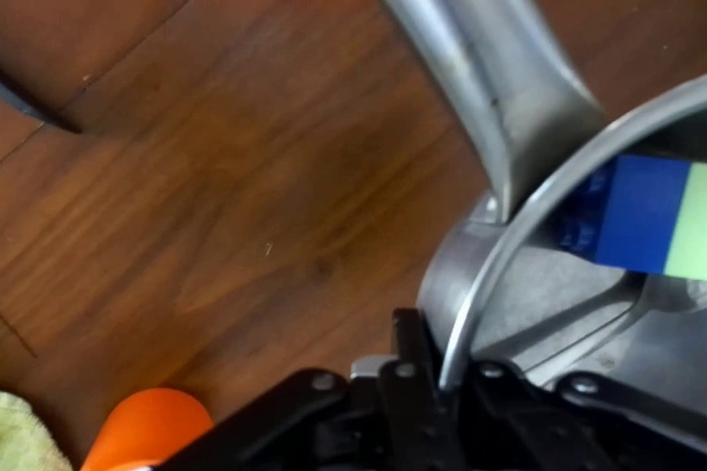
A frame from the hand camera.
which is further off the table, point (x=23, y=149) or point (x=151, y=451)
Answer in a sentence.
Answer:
Point (x=151, y=451) is higher.
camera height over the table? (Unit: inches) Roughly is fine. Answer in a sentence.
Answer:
The camera is at 11 inches.
